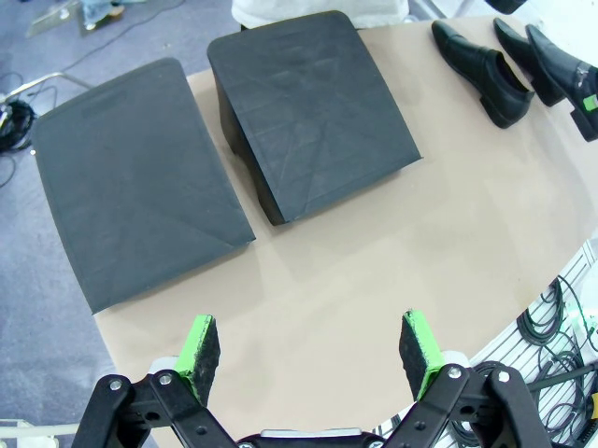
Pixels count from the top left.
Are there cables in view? Yes, black cables
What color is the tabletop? Light tan
Tell me whether the shoes at (x=481, y=70) is closer to the camera than pixel (x=67, y=401). yes
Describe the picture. A two-fingered gripper with green-edged tips is over a tan table holding two dark, flat-topped objects and some black shoes.
